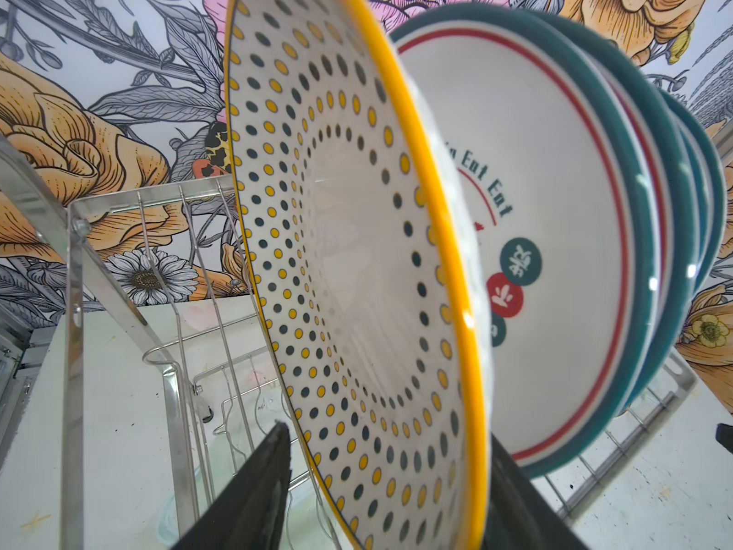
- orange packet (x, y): no orange packet visible
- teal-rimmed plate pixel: (560, 228)
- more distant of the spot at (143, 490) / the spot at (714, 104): the spot at (714, 104)
